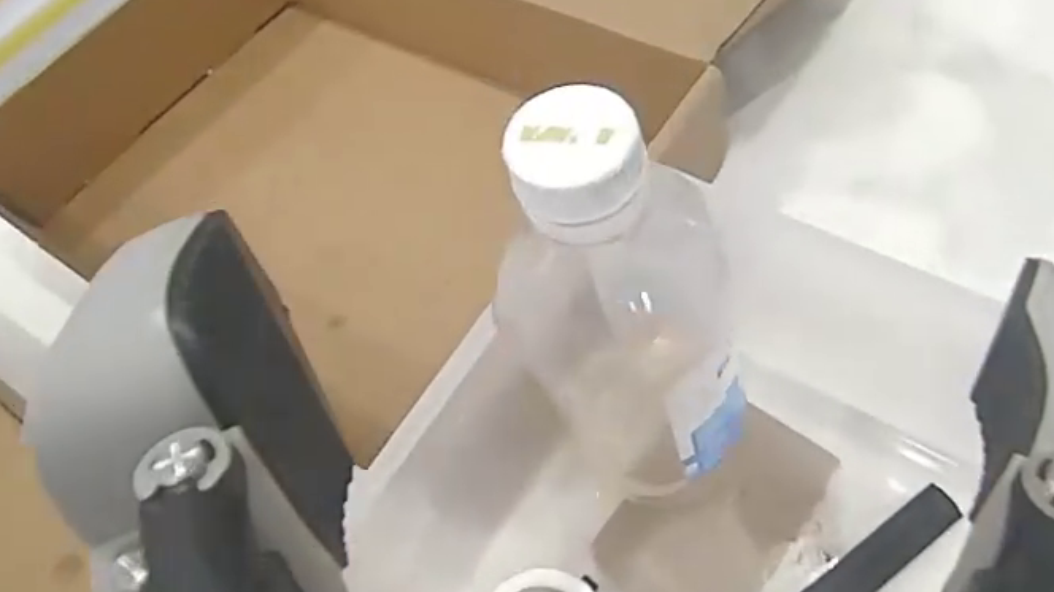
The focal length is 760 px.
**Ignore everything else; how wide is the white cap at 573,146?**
28 mm

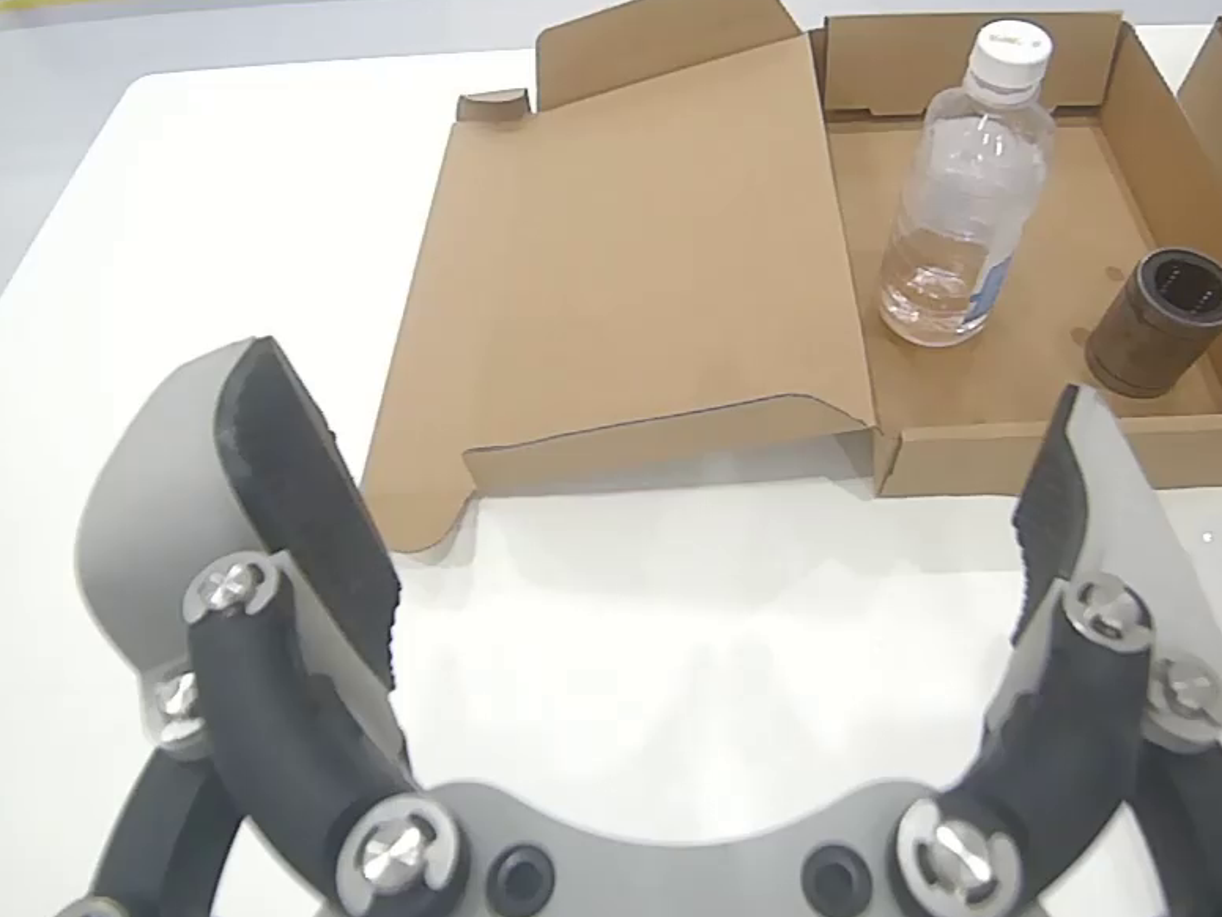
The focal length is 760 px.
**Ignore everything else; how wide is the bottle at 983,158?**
57 mm

